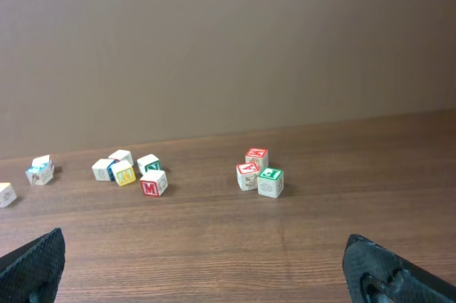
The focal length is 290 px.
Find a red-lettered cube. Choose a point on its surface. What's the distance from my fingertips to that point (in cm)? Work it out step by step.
Where the fingertips would meet: at (203, 248), depth ≈ 9.5 cm
Red-lettered cube: at (257, 154), depth ≈ 47.5 cm
Forward = object depth - fingertip depth = 47.5 - 9.5 = 38.0 cm
Right of the fingertips ≈ 8.7 cm
Down from the fingertips ≈ -1.4 cm
Total distance = √(forward² + right² + down²) = √(38.0² + 8.7² + (-1.4)²) = 39.0 cm
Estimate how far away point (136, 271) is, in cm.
32.8
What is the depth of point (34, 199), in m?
0.499
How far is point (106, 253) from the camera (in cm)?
35.8
